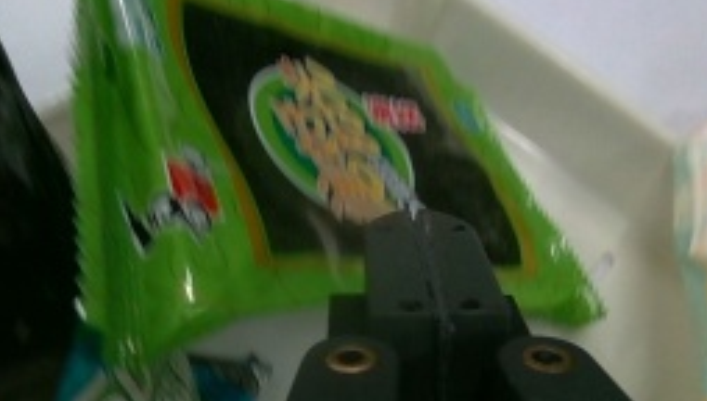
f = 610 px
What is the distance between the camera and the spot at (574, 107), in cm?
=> 21.4 cm
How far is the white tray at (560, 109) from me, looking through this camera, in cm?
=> 21.7 cm
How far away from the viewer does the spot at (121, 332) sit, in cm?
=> 9.7 cm
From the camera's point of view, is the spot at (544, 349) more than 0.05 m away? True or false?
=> true
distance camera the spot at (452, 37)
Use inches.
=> 9.1 in
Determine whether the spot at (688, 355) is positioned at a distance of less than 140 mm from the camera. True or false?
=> false
